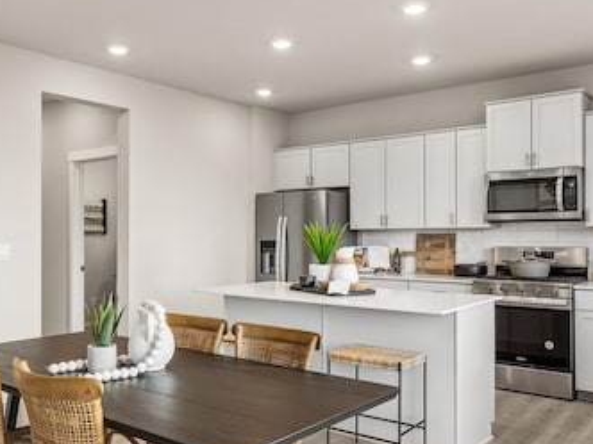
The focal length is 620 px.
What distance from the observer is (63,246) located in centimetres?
631

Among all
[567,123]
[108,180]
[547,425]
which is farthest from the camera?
[108,180]

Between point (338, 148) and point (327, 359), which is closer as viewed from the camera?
point (327, 359)

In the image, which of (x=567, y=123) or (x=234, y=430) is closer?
(x=234, y=430)

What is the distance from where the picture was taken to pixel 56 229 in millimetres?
6421

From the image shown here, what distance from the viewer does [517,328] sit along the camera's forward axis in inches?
200

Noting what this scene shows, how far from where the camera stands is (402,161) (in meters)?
6.09

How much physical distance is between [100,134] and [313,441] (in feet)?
12.8

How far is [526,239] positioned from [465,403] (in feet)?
8.35

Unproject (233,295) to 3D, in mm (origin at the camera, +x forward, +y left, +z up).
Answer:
(4115, 434, -494)

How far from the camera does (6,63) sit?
4.44 m

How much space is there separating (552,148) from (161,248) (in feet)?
11.2

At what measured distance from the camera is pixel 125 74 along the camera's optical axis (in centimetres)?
531

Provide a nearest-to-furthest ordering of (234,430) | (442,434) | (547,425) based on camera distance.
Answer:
1. (234,430)
2. (442,434)
3. (547,425)

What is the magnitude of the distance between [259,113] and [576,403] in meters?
4.14

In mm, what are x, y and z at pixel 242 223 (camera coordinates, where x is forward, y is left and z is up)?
(6562, 594, -22)

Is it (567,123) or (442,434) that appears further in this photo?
(567,123)

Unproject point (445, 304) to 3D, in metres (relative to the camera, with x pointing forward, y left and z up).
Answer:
(3.61, -0.84, -0.47)

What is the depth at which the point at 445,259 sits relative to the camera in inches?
240

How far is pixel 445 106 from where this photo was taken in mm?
6213

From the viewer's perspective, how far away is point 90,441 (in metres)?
1.71

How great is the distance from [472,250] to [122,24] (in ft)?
12.2

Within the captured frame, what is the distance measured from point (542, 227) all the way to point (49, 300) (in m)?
4.94
